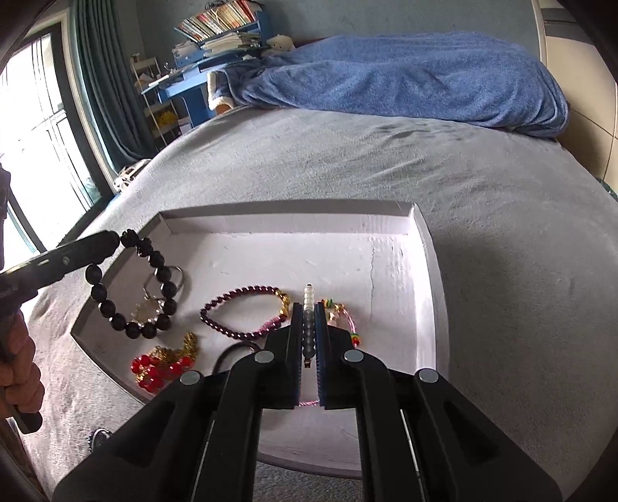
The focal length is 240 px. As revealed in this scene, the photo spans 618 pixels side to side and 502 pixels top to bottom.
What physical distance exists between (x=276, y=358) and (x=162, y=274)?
0.133m

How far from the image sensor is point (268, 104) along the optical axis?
0.759 metres

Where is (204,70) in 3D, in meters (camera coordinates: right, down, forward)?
(-0.591, -1.076, 0.988)

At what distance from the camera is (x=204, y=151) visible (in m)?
0.515

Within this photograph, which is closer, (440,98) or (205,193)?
(205,193)

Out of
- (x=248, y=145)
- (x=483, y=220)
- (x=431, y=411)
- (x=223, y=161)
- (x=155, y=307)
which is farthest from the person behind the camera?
(x=248, y=145)

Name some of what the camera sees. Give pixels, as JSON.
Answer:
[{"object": "pale bead string", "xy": [308, 299]}, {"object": "black bead bracelet", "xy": [131, 285]}]

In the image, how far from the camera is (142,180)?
0.447 meters

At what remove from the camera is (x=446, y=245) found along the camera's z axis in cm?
19.4

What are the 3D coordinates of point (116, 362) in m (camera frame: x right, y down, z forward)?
(-0.173, 0.099, 0.147)

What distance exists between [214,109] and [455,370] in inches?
42.15

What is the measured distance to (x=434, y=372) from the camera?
65 millimetres

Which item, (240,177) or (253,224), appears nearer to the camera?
(253,224)

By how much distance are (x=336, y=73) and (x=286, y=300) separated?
83.6 cm

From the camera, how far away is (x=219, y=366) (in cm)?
14.3

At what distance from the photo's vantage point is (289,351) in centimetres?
8.0

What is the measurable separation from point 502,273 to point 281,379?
20.3 cm

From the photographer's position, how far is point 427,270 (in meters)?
0.139
